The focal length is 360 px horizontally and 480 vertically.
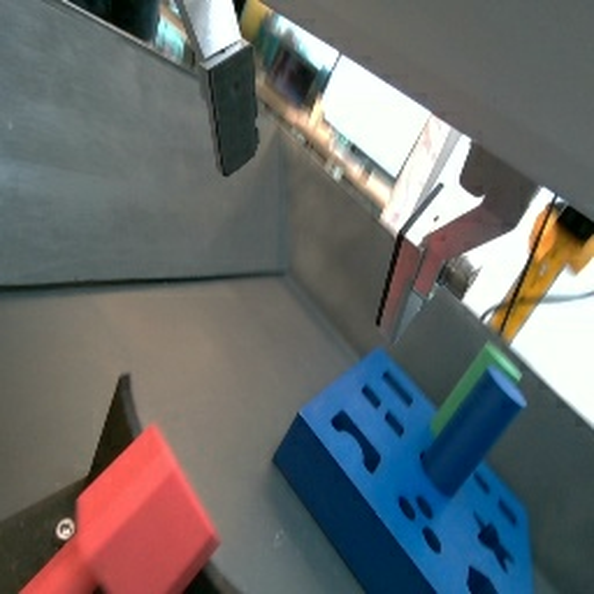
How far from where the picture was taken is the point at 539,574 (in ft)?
1.489

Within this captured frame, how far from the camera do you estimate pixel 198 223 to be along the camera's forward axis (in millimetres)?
471

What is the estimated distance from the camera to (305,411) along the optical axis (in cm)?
32.4

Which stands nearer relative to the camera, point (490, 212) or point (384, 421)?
point (490, 212)

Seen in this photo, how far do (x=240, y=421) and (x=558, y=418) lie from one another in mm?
408

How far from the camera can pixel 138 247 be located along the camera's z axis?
0.393 meters

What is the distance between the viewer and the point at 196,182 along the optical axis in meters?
0.475

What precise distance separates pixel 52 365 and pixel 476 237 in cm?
29.7

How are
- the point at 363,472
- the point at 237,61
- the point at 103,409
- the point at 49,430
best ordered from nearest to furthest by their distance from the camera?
the point at 237,61
the point at 49,430
the point at 103,409
the point at 363,472

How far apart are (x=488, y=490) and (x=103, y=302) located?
0.447m

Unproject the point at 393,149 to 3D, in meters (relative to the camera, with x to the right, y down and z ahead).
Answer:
(0.524, -0.564, 1.839)

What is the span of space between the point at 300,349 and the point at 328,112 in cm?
176.2

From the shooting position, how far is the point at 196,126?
485 millimetres

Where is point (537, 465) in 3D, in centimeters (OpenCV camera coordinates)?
(32.1, 16.4, 46.6)

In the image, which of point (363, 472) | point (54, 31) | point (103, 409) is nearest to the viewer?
point (103, 409)

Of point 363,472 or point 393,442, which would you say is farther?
point 393,442

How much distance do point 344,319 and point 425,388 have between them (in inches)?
5.72

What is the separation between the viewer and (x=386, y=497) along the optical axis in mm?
306

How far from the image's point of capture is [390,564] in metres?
0.284

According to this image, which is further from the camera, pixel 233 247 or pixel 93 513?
pixel 233 247

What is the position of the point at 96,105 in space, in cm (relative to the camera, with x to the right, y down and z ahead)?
(-20.0, -14.8, 36.9)

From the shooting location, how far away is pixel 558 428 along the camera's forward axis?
45.8cm

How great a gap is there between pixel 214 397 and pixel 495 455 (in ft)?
1.276
